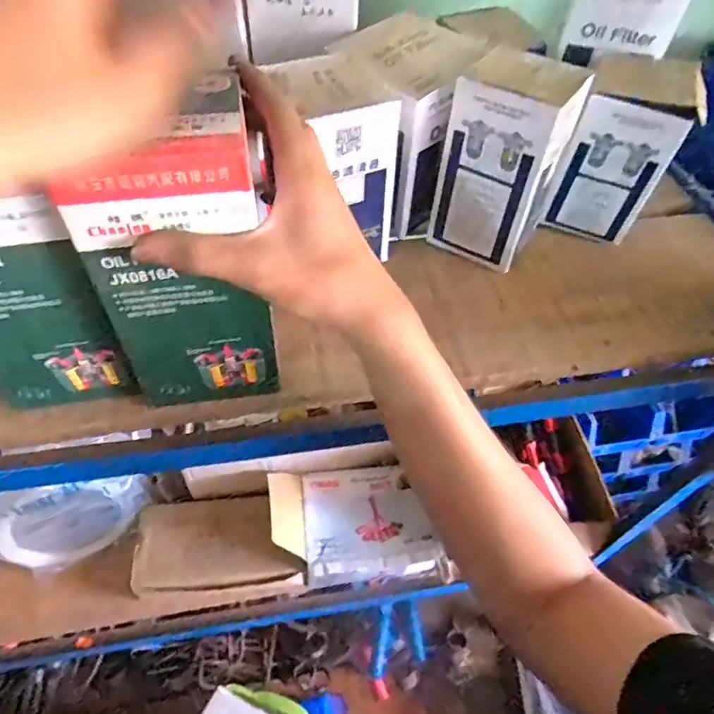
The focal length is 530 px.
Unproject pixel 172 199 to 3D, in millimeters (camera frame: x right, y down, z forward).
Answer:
(-96, -82, 277)

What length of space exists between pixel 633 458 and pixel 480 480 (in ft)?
3.497

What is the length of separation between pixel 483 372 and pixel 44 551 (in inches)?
28.27

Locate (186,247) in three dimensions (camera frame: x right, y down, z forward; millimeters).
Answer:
(-91, -59, 284)

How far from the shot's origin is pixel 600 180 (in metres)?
0.500

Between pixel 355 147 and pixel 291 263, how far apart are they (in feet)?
0.507

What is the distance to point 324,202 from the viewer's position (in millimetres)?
305

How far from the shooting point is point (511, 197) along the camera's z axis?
0.452m

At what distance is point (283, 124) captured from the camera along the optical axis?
0.309 metres

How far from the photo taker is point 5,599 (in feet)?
2.668

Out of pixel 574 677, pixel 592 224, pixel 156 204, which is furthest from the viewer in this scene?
pixel 592 224

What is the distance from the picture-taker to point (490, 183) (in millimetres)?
453

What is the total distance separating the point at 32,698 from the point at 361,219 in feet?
4.341

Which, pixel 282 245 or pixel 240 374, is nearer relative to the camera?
pixel 282 245

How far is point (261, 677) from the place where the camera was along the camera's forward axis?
116.8 centimetres

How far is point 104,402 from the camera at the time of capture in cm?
40.3

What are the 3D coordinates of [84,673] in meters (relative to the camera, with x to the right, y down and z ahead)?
(-0.625, 0.725, 1.219)

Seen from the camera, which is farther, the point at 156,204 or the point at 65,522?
the point at 65,522

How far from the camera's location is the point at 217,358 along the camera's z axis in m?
0.371

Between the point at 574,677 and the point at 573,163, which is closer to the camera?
the point at 574,677

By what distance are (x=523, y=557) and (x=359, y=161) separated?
31.2cm

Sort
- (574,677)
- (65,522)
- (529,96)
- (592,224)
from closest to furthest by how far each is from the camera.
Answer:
(574,677) → (529,96) → (592,224) → (65,522)

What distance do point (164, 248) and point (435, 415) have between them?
187 millimetres
